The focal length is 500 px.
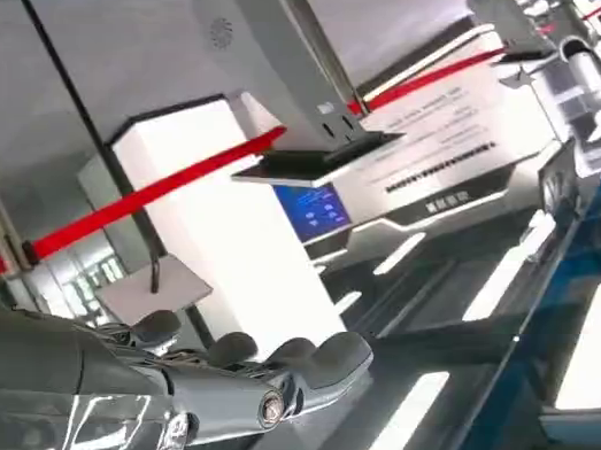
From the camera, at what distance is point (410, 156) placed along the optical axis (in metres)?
6.30

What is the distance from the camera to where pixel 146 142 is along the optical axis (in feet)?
11.32

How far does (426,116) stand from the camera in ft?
20.36

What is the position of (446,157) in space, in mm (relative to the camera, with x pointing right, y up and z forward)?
(1717, 807, 6195)

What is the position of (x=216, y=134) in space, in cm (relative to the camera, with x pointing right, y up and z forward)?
(-67.1, 71.4, 387.3)

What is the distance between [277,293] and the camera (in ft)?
12.32

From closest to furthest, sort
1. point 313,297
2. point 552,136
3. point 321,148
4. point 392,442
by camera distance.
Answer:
point 321,148
point 392,442
point 313,297
point 552,136

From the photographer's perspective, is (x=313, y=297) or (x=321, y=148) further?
(x=313, y=297)

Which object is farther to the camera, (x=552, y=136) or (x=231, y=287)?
(x=552, y=136)

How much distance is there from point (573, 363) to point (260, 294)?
1.94 meters

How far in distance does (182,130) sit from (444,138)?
3.62 m

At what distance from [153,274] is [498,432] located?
79.97 inches

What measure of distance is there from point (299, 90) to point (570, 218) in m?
4.47

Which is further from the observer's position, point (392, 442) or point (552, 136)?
point (552, 136)

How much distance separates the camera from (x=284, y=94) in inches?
55.24

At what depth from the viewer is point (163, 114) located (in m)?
3.60

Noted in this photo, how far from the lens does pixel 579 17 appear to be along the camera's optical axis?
1920 millimetres

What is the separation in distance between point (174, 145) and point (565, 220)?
3707 mm

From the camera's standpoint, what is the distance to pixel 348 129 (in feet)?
4.81

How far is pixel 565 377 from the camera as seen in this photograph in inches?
108.00

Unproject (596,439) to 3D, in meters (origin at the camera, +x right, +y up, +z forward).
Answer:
(1.293, -0.946, 2.347)

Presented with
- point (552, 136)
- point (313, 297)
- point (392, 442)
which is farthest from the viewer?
point (552, 136)

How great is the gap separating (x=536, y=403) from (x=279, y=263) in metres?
1.89
